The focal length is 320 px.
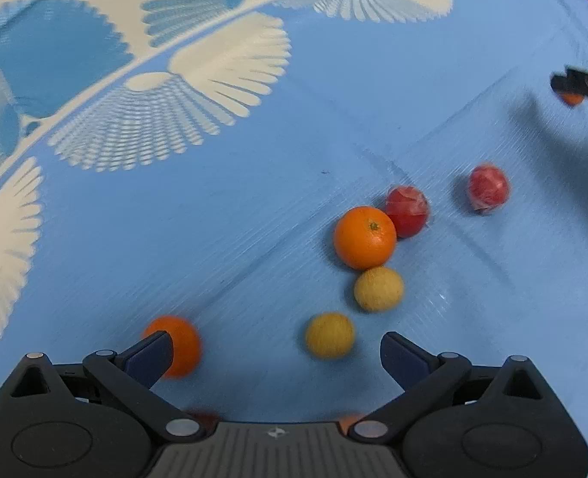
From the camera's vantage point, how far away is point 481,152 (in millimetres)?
209

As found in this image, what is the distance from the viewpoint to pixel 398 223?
0.18 m

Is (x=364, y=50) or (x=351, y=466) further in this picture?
(x=364, y=50)

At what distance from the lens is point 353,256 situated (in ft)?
0.57

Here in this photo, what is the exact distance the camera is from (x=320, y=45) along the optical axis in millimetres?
272

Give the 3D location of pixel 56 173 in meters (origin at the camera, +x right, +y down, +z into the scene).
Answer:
(-0.226, -0.066, 0.240)

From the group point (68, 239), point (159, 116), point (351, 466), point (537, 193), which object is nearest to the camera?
point (351, 466)

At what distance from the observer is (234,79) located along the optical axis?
261 millimetres

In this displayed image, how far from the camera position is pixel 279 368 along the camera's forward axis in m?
0.17

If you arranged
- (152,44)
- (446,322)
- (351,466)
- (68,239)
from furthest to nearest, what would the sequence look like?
(152,44)
(68,239)
(446,322)
(351,466)

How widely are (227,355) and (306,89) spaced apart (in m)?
0.21

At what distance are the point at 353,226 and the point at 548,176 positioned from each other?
0.18 meters

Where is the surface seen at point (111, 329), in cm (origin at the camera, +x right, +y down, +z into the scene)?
(-12.3, 6.0, 18.5)

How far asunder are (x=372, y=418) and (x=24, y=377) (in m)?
0.10

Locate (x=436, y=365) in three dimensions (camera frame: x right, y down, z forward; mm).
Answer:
(48, 41, 93)

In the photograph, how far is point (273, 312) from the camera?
181 millimetres

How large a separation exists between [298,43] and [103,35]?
0.665ft

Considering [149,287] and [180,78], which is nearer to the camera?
[149,287]

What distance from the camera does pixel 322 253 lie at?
192 mm

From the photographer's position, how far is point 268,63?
26.6 cm

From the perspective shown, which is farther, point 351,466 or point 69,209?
point 69,209

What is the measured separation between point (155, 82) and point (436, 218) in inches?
11.09

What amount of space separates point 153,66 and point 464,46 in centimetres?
33.3
